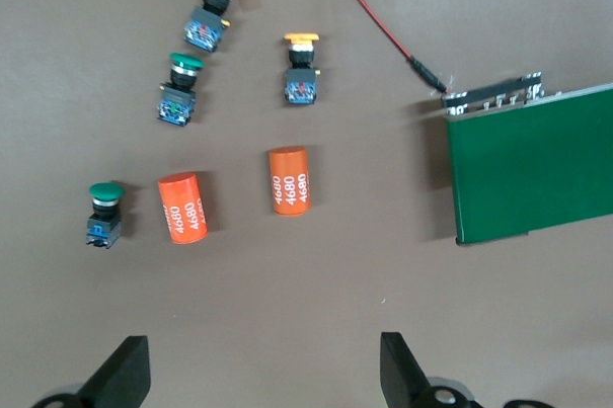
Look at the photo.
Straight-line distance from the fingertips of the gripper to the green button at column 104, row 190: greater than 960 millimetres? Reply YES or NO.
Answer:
NO.
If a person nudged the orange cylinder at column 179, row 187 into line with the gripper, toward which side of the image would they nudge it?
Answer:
right
